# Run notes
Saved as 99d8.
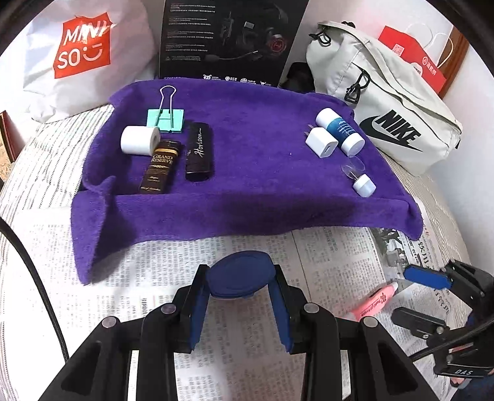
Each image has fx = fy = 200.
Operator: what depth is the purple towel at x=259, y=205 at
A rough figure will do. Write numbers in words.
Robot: five inches
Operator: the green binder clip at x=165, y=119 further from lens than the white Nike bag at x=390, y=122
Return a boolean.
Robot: false
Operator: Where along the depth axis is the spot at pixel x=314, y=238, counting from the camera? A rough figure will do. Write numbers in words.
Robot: seven inches
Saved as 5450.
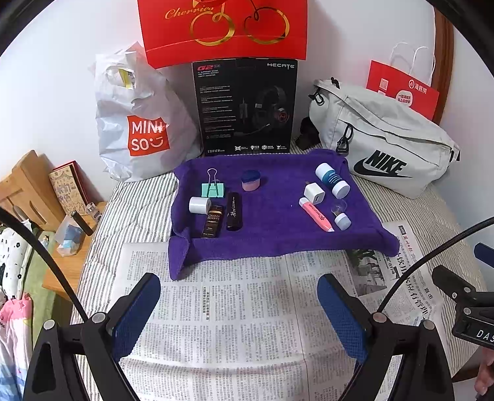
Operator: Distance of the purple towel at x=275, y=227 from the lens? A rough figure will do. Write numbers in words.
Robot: thirteen inches
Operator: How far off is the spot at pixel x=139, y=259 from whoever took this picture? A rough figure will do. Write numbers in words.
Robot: eleven inches
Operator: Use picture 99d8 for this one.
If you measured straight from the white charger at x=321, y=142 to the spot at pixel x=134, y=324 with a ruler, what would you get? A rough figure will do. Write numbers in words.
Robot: ten inches
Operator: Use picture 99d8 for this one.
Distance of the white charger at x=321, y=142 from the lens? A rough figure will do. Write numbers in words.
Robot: nine inches
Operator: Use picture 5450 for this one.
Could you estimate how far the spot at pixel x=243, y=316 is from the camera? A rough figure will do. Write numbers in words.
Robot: nine inches
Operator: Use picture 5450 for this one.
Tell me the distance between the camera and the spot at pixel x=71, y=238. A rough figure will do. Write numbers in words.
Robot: eighteen inches
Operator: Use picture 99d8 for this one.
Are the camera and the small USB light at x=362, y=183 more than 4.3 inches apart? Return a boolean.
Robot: true
